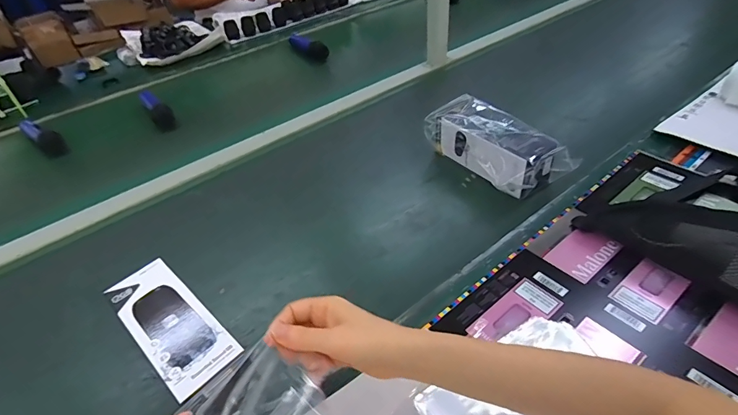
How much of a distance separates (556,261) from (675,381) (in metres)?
0.237

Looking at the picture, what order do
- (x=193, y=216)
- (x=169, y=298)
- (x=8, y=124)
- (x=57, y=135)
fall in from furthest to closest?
(x=8, y=124) → (x=57, y=135) → (x=193, y=216) → (x=169, y=298)

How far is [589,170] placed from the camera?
2.169ft

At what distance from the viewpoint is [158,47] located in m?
1.274

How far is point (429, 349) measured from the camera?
0.322 m

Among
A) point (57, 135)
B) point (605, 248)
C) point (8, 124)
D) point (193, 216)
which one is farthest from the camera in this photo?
point (8, 124)

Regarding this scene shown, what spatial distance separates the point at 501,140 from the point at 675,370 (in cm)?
37.3

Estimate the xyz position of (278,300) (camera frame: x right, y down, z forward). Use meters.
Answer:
(-0.124, 0.127, 0.549)

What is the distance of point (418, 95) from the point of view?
1104mm

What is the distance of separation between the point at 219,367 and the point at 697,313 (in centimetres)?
53.8

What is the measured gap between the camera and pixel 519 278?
525 mm

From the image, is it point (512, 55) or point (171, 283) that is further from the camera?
point (512, 55)

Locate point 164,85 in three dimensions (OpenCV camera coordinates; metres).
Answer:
(-0.573, -0.340, 1.145)

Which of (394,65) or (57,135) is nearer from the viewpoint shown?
(57,135)

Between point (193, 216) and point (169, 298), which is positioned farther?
point (193, 216)

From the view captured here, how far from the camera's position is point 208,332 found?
43.2cm

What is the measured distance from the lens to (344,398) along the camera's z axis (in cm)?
41.6

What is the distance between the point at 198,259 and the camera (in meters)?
0.822

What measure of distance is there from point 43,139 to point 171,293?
2.305 feet

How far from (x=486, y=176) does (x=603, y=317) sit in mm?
291

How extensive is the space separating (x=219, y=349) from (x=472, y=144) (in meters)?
0.494

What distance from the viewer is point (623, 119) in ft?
3.540

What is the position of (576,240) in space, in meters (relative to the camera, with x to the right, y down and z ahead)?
(0.285, 0.046, 0.559)
